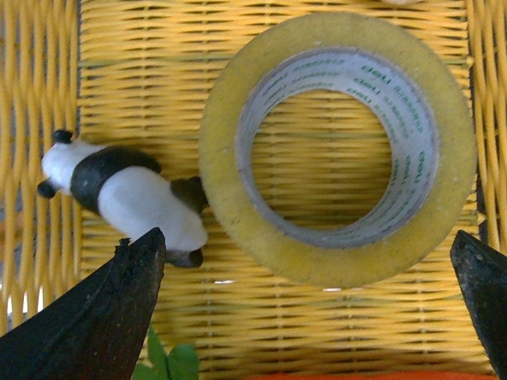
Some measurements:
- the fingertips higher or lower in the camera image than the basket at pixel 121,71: lower
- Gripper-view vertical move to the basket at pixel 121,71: up
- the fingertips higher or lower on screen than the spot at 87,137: lower
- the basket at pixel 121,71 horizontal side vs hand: left
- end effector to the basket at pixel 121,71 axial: 11 centimetres
